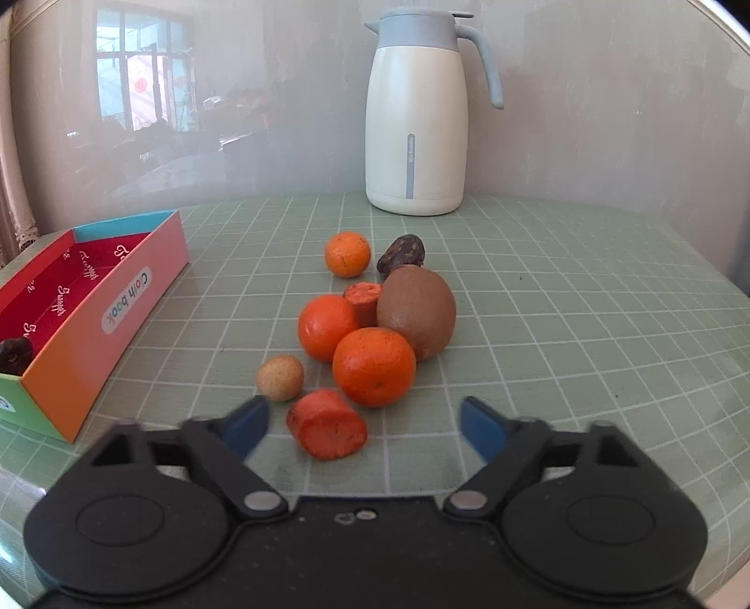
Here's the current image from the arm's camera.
Query: In the image, does the white thermos jug appear up or down from the brown kiwi?
A: down
B: up
Result: B: up
Query: The small tan round fruit at (x=279, y=377) is staying where it is; to get the dark date there, must it go farther from the camera or closer to it?
A: farther
B: closer
Result: B: closer
Query: Depth from the camera, the small tan round fruit at (x=279, y=377) as reference: is the white thermos jug farther or closer?
A: closer
B: farther
Result: B: farther
Query: Seen from the wrist camera, is moving the dark date toward the small tan round fruit at (x=279, y=377) a move to the right or to the left?
A: left
B: right
Result: A: left
